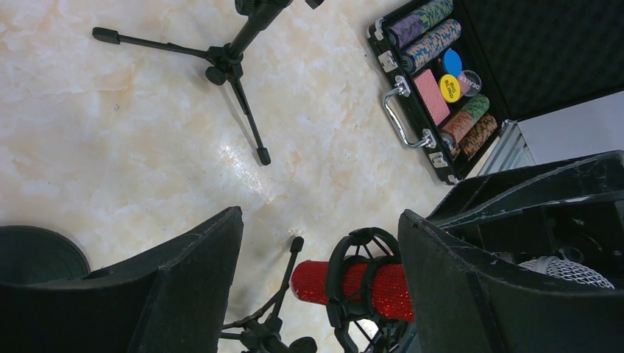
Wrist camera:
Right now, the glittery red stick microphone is 4.3 in from the gripper tips.
